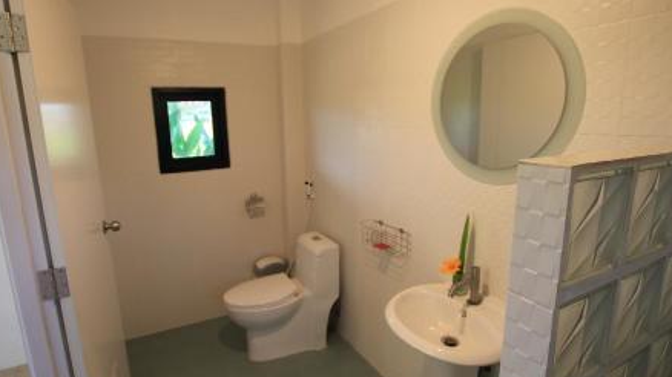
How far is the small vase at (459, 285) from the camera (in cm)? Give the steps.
Opposite edges: (464, 271), (461, 295)
True size ~ 9.6 cm
Size in pixels = sqrt((464 - 461)**2 + (295 - 271)**2) = 24 px
Focal length ~ 350 px
Depth = focal length * true size / size in pixels = 350 * 9.6 / 24 = 140.0 cm
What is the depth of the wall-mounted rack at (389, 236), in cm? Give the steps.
Opposite edges: (362, 229), (411, 245)
True size ~ 27.3 cm
Size in pixels = sqrt((411 - 362)**2 + (245 - 229)**2) = 52 px
Depth = focal length * true size / size in pixels = 350 * 27.3 / 52 = 183.8 cm
